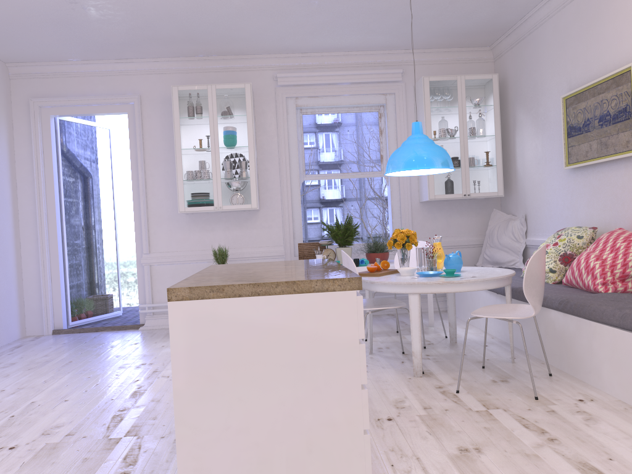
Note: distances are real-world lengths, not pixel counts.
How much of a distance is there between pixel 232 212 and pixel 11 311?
8.19 ft

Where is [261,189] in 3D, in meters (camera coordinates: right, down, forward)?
(-0.61, -0.52, 6.08)

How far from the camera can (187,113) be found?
5.62 metres

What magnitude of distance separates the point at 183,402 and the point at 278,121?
15.1 ft

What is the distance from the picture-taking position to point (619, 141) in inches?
155

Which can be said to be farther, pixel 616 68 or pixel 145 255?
pixel 145 255

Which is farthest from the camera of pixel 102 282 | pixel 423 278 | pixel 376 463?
pixel 102 282

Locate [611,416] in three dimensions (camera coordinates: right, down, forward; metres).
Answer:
(1.47, 0.89, 2.72)

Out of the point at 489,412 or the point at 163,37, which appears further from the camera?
the point at 163,37

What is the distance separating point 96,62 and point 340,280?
5127 millimetres

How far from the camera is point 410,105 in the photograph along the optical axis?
20.2 ft

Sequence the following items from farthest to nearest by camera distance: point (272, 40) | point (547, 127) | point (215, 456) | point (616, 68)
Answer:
point (272, 40), point (547, 127), point (616, 68), point (215, 456)

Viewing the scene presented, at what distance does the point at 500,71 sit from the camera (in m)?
6.07

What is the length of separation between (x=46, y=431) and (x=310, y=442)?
183 centimetres

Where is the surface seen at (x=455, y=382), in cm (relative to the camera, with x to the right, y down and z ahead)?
(88, 91, 343)

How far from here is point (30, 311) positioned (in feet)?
19.5

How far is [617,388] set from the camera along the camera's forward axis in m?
2.97

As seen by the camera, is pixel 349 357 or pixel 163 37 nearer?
pixel 349 357

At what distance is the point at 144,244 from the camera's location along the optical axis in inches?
236

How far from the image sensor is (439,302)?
20.4 ft

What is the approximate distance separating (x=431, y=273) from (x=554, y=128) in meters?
2.07

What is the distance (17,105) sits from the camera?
5.90m

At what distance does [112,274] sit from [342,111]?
3.50 m
